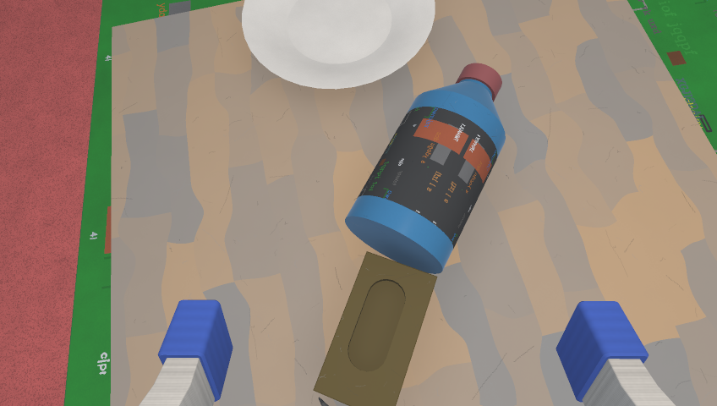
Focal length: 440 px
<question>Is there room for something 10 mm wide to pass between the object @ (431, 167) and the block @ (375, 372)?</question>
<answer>no</answer>
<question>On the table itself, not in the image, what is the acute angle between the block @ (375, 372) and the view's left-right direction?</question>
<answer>69 deg</answer>
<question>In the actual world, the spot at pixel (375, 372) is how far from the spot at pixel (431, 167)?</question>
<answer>119 mm</answer>
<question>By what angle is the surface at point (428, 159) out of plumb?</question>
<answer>88 deg</answer>
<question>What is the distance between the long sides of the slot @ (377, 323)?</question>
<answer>22 mm</answer>
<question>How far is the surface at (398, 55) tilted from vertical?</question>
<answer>67 deg</answer>
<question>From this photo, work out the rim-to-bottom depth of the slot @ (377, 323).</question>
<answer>5 mm</answer>
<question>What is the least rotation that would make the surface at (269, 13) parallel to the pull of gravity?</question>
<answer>66 deg</answer>
